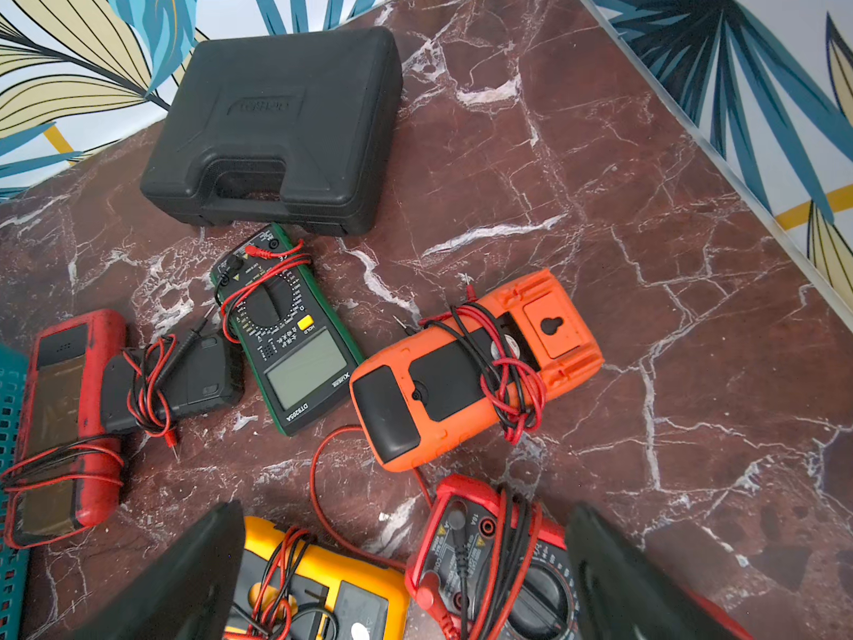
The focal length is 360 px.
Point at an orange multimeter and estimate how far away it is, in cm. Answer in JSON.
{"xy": [423, 405], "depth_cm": 24.5}
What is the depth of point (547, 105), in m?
0.353
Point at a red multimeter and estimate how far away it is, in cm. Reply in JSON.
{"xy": [57, 510], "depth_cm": 29.4}
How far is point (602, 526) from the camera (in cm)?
8.1
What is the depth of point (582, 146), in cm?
33.3
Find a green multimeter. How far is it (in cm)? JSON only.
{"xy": [302, 352], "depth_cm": 30.2}
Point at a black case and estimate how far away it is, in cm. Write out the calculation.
Pixel: (277, 132)
Opposite edges: (264, 221), (278, 35)
Apparent span = √((278 − 264)² + (221 − 35)²) = 187 px
Real span ≈ 18.5 cm
Depth = focal length × real span / apparent span = 360 × 18.5 / 187 = 35.6 cm
